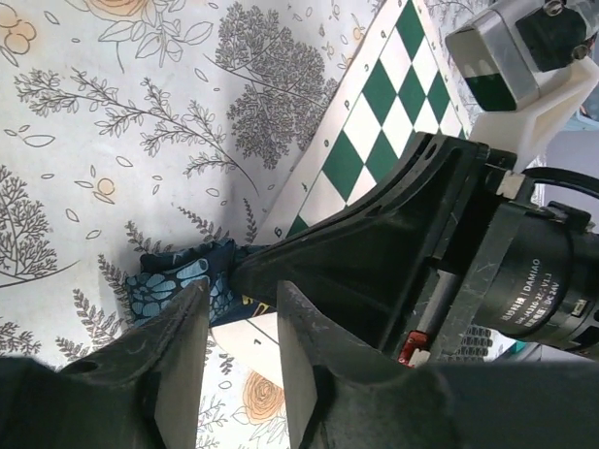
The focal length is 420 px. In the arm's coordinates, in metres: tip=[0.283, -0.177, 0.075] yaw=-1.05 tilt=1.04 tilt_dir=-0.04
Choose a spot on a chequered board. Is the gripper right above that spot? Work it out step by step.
Chequered board: pixel (395, 101)
Where the gripper would land: (160, 272)
Error right in the picture: about 0.221 m
Error up in the picture: about 0.119 m
Picture right, in the arm's axes = (cos(yaw), sin(yaw)) = (cos(-1.05), sin(-1.05)) = (0.498, -0.867)
Picture up, in the arm's axes = (-sin(yaw), cos(yaw)) = (0.867, 0.498)
Move = error right * picture right + error up * picture up = 0.221 * (0.498, -0.867) + 0.119 * (0.867, 0.498) = (0.213, -0.132) m
Target = tip + move = (0.283, -0.177) + (0.213, -0.132) = (0.496, -0.309) m
Length of the move = sqrt(0.213^2 + (-0.132)^2) = 0.251 m
Lined up (within 0.02 m)? 0.251 >= 0.02, so no
